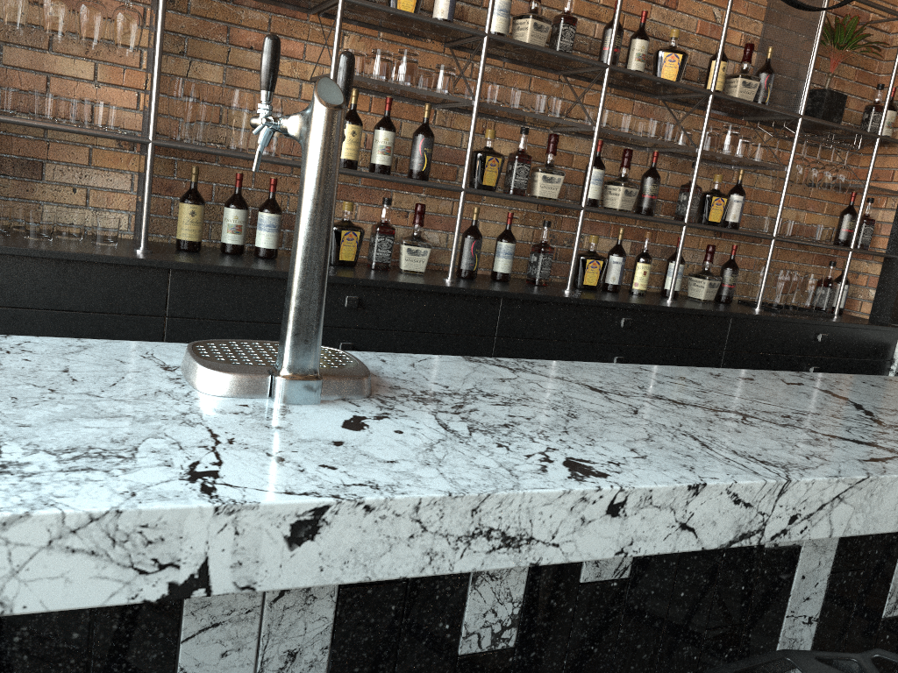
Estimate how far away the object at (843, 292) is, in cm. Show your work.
Edges: (847, 274), (838, 314)
True span ~ 22.8 cm
Span in pixels = sqrt((847 - 838)**2 + (314 - 274)**2) = 41 px
Focal length ~ 780 px
Depth = focal length * true span / span in pixels = 780 * 22.8 / 41 = 433.8 cm
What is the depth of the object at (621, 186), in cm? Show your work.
Edges: (627, 148), (616, 210)
True span ~ 28.1 cm
Span in pixels = sqrt((627 - 616)**2 + (210 - 148)**2) = 63 px
Depth = focal length * true span / span in pixels = 780 * 28.1 / 63 = 347.9 cm
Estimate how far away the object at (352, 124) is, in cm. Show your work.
Edges: (357, 89), (347, 168)
True span ~ 30.1 cm
Span in pixels = sqrt((357 - 347)**2 + (168 - 89)**2) = 80 px
Depth = focal length * true span / span in pixels = 780 * 30.1 / 80 = 293.5 cm
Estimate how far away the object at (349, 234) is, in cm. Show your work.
Edges: (351, 201), (344, 266)
True span ~ 25.2 cm
Span in pixels = sqrt((351 - 344)**2 + (266 - 201)**2) = 65 px
Depth = focal length * true span / span in pixels = 780 * 25.2 / 65 = 302.4 cm
